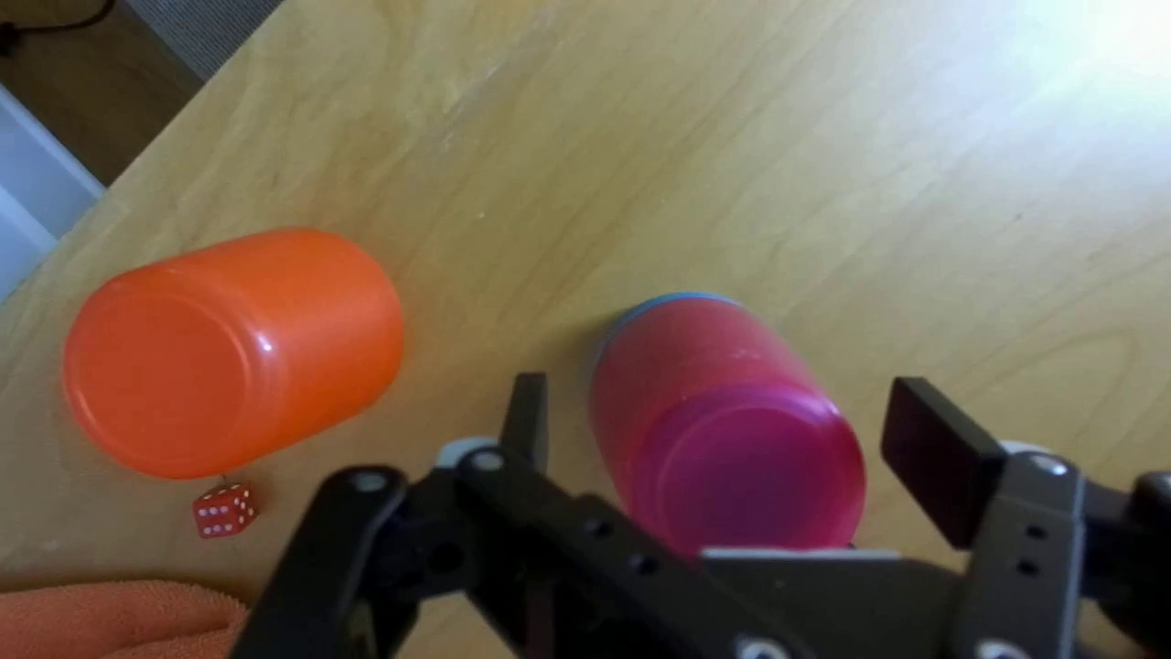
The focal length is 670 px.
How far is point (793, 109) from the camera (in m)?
0.24
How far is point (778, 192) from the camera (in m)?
0.25
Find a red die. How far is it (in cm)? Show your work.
Pixel: (223, 511)
Opposite edges: (217, 486), (230, 535)
Apparent size = √((230 − 217)² + (535 − 486)²) = 51 px
Actual size ≈ 1.9 cm
Distance from the camera = focal length × actual size ÷ apparent size = 670 × 1.9 ÷ 51 = 25.0 cm
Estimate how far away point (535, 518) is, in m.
0.09
